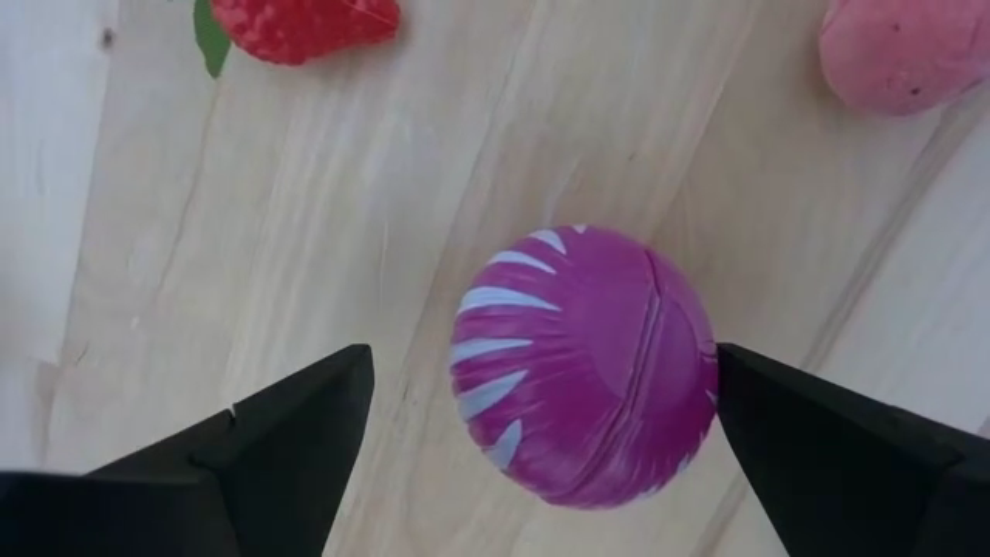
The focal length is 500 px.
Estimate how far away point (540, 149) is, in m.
0.12
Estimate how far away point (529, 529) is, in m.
0.14
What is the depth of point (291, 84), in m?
0.12
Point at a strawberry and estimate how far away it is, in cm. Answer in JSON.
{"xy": [302, 23], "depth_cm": 9.8}
